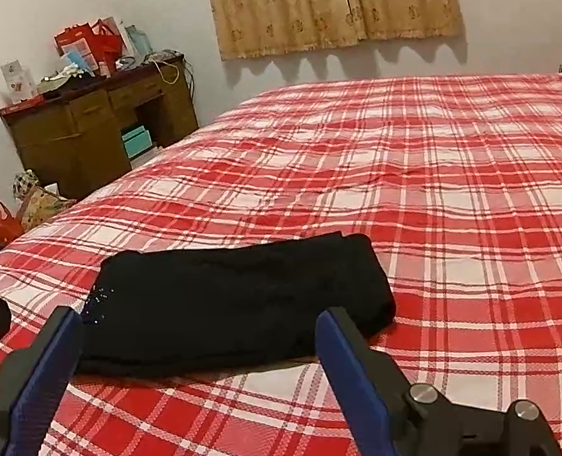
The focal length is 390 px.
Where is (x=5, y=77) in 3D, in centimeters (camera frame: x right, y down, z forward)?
(-147.5, -83.2, 164.6)

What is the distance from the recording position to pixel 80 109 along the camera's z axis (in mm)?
1719

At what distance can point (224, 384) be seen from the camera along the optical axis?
31.9 centimetres

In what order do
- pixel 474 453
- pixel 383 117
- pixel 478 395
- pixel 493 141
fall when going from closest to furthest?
pixel 474 453, pixel 478 395, pixel 493 141, pixel 383 117

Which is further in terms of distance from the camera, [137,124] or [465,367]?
[137,124]

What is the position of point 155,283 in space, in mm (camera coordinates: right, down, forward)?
(-131, 60, 398)

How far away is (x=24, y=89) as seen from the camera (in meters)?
1.718

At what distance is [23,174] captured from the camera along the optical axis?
1875mm

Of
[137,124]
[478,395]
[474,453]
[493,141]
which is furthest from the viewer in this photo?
[137,124]

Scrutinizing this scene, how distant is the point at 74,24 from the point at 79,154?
118.4 cm

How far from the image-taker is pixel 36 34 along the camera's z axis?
1.910m

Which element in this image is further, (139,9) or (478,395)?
(139,9)

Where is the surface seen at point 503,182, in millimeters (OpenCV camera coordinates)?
(356, -64, 547)

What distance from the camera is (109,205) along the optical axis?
2.102 ft

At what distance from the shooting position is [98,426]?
280 mm

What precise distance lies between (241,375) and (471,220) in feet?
1.156

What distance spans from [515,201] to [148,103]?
2337 millimetres

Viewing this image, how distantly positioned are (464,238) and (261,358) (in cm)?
28.7

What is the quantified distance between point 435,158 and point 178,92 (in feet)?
7.158

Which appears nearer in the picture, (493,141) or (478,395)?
(478,395)

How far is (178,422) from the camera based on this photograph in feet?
0.944

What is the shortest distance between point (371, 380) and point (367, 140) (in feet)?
2.464

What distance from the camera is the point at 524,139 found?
675 mm
